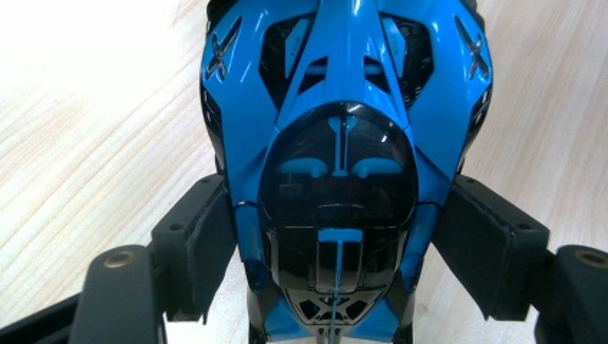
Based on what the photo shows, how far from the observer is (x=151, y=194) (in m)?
0.192

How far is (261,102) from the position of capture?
2.79 inches

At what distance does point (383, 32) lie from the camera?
0.215 feet

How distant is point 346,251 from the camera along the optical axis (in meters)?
0.079

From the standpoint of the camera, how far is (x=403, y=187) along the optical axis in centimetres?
7.4

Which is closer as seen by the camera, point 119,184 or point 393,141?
point 393,141

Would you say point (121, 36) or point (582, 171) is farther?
point (121, 36)

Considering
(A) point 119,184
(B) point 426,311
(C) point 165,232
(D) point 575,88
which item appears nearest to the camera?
(C) point 165,232

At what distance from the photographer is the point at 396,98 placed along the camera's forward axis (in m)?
0.069

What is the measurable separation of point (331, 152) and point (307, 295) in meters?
0.043

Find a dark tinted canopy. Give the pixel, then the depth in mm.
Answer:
(337, 171), 73 mm

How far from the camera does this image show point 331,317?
0.302 ft

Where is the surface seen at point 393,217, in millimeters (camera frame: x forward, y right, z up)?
(77, 22, -11)

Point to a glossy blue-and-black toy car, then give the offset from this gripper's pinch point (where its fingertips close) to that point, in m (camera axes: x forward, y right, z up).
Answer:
(344, 142), offset (-0.042, 0.000, 0.014)

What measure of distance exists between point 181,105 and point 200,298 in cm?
17.6

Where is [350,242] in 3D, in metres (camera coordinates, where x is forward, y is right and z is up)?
(0.078, 0.012, -0.018)

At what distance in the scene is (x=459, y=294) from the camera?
0.175 meters

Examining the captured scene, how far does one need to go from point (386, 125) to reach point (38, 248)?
21.0 centimetres

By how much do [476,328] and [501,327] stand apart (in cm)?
1.4
